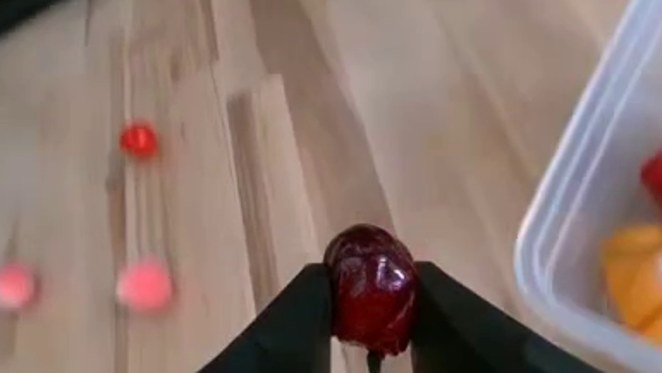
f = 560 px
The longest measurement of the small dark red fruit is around 2 centimetres.
